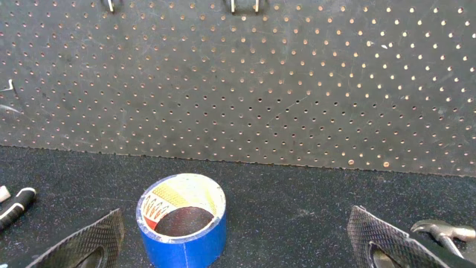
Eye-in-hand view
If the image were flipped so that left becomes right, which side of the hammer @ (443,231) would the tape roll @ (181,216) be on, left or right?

right

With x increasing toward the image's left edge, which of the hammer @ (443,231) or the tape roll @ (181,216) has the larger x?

the tape roll

